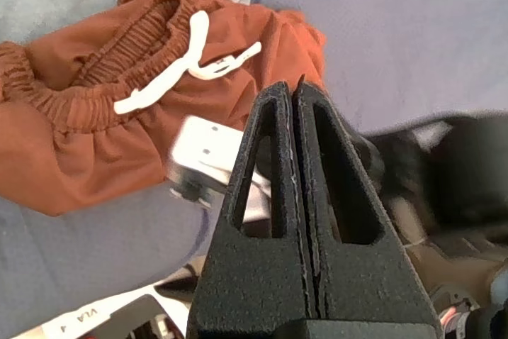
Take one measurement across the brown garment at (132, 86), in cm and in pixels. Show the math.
True size: about 16.4 cm
Edge pixels: (107, 11), (163, 179)
Size in pixels = sqrt((163 - 107)^2 + (179 - 11)^2) = 177 px
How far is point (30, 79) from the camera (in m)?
0.370
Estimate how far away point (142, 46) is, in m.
0.427
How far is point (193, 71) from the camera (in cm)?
43.3
